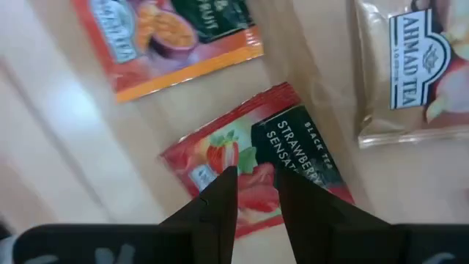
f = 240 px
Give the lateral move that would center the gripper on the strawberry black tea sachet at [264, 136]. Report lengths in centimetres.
0.3 centimetres to the right
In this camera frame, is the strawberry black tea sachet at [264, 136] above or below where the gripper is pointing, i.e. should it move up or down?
up
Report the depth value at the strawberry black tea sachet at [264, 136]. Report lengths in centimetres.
approximately 10.5 centimetres
